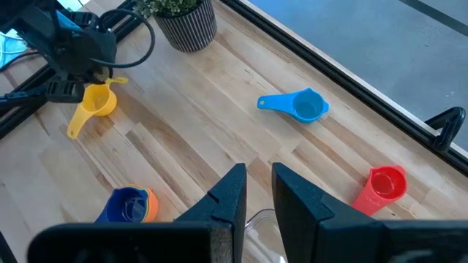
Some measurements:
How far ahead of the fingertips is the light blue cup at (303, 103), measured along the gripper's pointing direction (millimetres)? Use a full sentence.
The approach depth from the fingertips to the light blue cup at (303, 103) is about 382 mm.
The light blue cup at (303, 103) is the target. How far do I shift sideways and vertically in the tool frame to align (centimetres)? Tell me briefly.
You'd move 12.1 cm right and 6.0 cm down.
